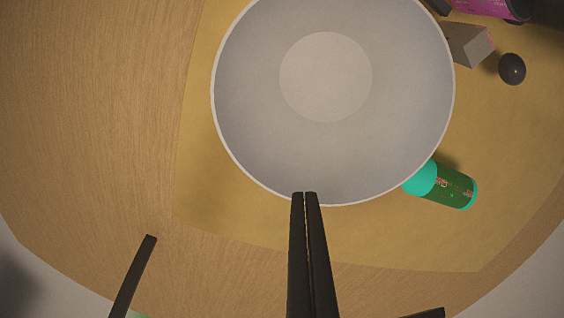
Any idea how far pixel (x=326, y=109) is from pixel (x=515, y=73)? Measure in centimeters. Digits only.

32.6

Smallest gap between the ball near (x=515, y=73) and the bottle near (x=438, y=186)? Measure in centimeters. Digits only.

18.3

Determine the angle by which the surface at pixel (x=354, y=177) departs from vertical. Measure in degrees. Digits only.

12

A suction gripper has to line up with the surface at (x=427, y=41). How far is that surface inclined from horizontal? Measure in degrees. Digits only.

82

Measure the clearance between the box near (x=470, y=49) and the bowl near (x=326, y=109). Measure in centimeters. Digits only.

3.0

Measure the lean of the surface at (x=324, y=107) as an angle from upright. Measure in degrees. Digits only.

90

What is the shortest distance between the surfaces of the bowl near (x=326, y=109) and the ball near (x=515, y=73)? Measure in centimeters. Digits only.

18.3

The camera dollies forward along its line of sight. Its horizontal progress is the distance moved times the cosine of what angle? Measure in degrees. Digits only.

57

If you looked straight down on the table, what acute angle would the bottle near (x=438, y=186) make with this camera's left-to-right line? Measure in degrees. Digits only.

19

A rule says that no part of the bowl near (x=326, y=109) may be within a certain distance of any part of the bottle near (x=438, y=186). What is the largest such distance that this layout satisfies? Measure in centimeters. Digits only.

2.8

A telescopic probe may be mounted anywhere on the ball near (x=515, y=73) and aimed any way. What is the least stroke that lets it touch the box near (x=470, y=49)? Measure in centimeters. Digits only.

10.4

